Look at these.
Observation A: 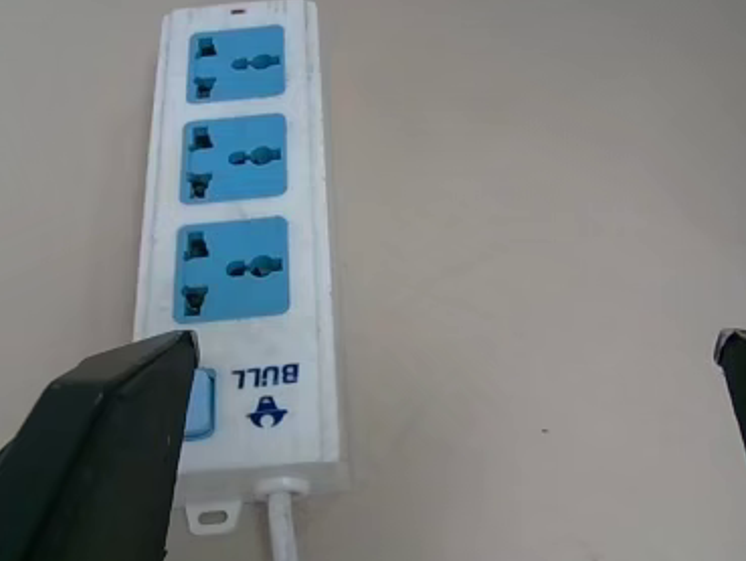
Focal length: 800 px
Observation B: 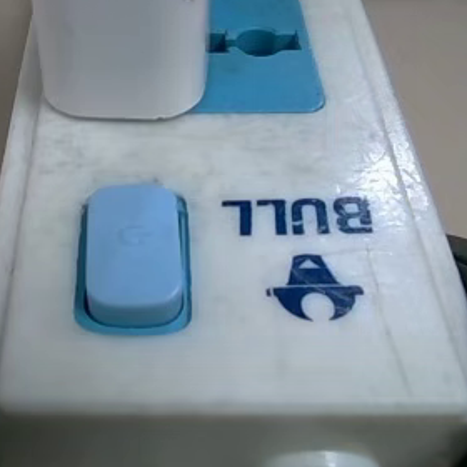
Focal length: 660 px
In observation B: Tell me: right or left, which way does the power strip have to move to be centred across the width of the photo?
Left.
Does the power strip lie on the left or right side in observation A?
Left.
